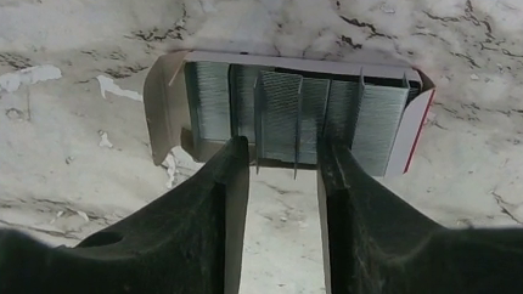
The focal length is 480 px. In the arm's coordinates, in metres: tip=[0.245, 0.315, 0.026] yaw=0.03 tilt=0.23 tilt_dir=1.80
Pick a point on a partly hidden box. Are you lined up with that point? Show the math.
Partly hidden box: pixel (166, 111)
Spot straight below the gripper: (284, 136)
Error right in the image ≈ -0.035 m
Error up in the image ≈ 0.014 m
Image right, in the arm's axes = (cos(yaw), sin(yaw)) = (cos(0.03), sin(0.03)) = (1.000, 0.030)
Image up, in the arm's axes = (-sin(yaw), cos(yaw)) = (-0.030, 1.000)
Move = error right × image right + error up × image up = -0.035 × (1.000, 0.030) + 0.014 × (-0.030, 1.000) = (-0.035, 0.013) m
Goal = tip + move = (0.245, 0.315) + (-0.035, 0.013) = (0.210, 0.328) m
Distance to move = √((-0.035)² + 0.013²) = 0.037 m
Lined up (within 0.02 m)? 0.037 ≥ 0.02, so no
